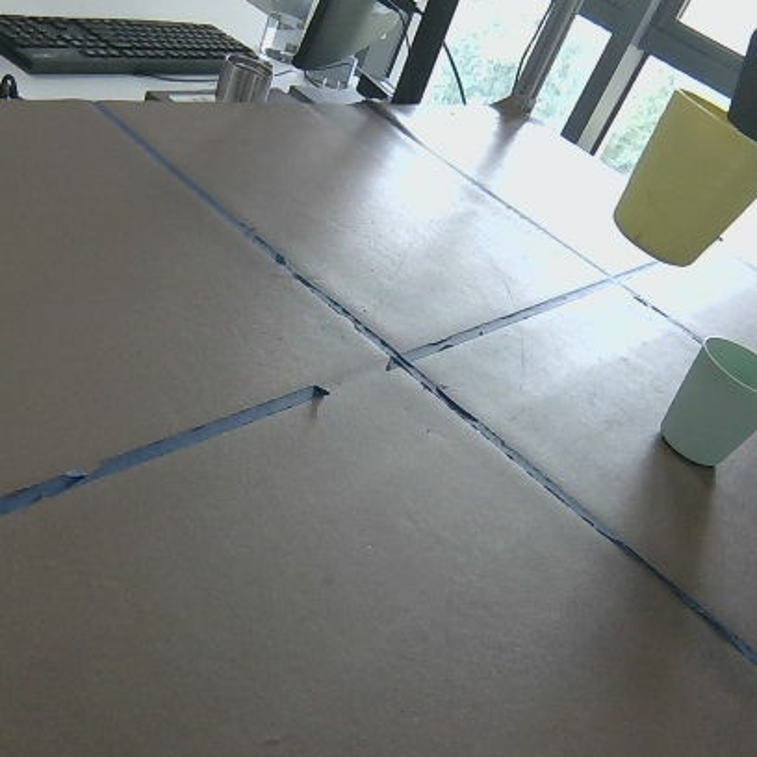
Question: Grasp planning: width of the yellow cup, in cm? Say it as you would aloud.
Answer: Six centimetres.

